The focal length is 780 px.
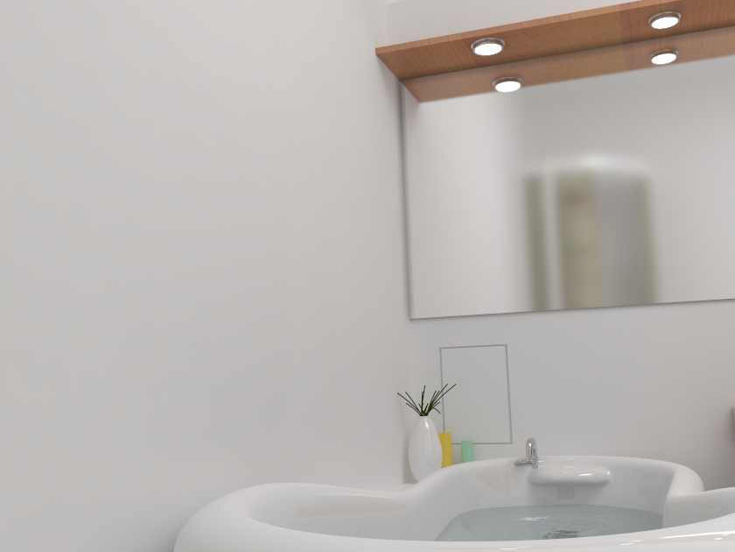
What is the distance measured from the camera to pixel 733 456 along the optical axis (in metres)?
2.36

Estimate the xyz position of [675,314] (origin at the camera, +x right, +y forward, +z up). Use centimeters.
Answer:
(99, 247, -12)

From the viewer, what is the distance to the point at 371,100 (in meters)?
2.56

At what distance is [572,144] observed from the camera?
8.63 feet

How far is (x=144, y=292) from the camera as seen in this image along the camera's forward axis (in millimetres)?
1344

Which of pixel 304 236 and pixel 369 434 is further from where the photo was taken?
pixel 369 434

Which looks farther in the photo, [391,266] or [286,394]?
[391,266]

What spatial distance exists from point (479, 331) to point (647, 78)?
1019 millimetres

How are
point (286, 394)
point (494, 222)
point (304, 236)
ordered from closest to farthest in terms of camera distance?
point (286, 394)
point (304, 236)
point (494, 222)

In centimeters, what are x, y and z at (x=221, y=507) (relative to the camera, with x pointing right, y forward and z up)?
(-22, 120, -36)

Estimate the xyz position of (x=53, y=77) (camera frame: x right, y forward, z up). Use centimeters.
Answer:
(-47, 118, 30)

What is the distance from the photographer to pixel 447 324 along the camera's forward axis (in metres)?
2.73

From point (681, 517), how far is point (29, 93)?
138 cm

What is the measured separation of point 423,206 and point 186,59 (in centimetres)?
140

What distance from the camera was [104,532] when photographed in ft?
3.95

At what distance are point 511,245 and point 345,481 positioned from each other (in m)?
1.03

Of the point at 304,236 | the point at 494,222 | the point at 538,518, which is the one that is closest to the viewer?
the point at 304,236

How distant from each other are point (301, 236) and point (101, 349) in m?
0.80

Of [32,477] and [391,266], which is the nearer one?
[32,477]

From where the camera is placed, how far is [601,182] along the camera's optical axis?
8.48 ft

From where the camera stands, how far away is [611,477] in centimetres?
234

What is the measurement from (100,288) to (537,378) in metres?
1.72

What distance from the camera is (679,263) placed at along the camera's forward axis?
2.47 meters
